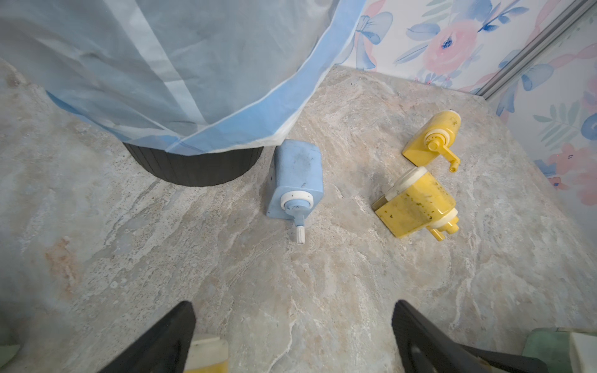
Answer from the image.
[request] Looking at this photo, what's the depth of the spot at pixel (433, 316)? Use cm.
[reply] 27.0 centimetres.
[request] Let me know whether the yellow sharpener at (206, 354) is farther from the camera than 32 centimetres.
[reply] No.
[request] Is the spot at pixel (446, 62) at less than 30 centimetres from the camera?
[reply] No.
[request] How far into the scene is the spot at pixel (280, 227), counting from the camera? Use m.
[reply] 0.270 metres.
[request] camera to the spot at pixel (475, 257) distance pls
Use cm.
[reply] 33.6 centimetres.
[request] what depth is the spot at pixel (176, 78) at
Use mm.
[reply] 120 millimetres.
